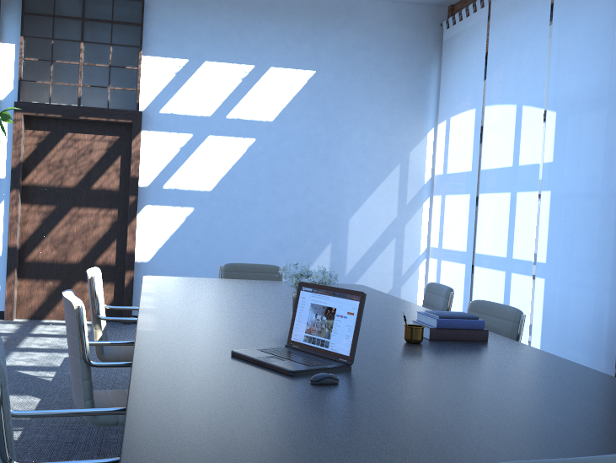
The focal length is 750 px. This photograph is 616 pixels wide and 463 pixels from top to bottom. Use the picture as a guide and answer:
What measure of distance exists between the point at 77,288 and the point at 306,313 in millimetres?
6144

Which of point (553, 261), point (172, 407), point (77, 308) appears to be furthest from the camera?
point (553, 261)

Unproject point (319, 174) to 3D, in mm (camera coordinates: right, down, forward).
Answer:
(139, -675, 8958)

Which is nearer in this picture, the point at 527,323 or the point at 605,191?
the point at 605,191

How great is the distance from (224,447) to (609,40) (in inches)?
203

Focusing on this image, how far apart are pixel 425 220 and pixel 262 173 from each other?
82.5 inches

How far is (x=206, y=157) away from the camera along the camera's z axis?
341 inches

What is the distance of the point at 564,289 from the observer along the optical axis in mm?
6217

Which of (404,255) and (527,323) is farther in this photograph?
(404,255)

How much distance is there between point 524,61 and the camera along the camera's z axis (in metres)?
7.09

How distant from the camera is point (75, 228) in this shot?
27.7 feet

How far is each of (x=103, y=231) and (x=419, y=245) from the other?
3.80 meters

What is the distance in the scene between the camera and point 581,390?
2597mm

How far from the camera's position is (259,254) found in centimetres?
884

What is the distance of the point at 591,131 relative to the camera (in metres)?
5.96

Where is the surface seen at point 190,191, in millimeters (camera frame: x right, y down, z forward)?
(-1365, -471, 8646)

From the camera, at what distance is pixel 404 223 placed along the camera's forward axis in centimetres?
919

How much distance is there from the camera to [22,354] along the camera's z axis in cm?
643

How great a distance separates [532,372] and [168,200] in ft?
20.6

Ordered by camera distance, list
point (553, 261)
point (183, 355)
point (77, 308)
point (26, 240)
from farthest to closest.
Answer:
point (26, 240) > point (553, 261) > point (77, 308) > point (183, 355)

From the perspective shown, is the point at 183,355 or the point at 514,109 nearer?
the point at 183,355

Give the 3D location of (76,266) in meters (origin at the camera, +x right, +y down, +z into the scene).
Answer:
(-2.66, 0.40, 8.46)

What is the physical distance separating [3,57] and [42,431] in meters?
5.26
